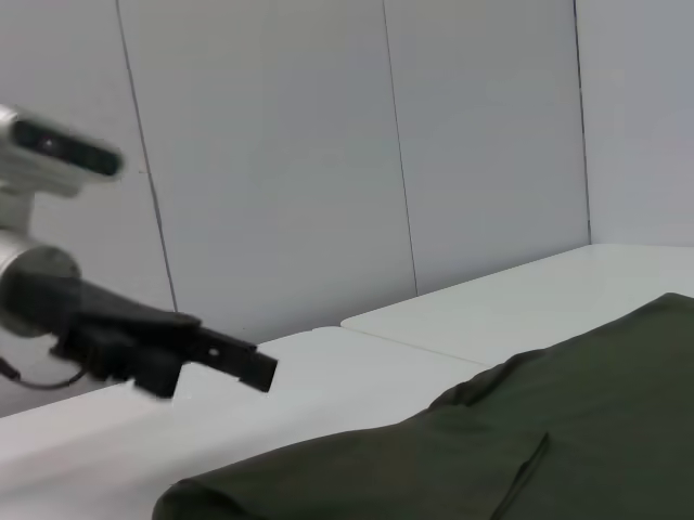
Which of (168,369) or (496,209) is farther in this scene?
(496,209)

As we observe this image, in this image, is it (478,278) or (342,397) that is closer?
(342,397)

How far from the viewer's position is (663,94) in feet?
3.60

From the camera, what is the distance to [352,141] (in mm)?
1020

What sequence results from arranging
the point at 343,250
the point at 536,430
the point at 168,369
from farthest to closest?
the point at 343,250 → the point at 536,430 → the point at 168,369

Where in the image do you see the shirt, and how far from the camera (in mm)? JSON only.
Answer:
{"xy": [542, 455], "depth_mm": 479}

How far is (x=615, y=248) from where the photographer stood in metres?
1.20

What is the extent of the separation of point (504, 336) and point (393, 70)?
48.3 centimetres

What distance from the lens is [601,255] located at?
1.17 meters

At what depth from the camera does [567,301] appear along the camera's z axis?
899 mm

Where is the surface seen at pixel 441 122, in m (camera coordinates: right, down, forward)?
(0.147, -0.232, 1.097)

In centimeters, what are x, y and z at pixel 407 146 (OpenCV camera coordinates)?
(8.7, -18.8, 106.9)

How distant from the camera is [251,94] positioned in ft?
3.07

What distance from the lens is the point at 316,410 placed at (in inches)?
25.14

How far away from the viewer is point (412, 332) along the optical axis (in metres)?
0.86

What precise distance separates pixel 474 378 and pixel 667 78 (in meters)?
0.73

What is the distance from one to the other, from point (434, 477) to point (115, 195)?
0.59m

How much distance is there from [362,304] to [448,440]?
0.55 meters
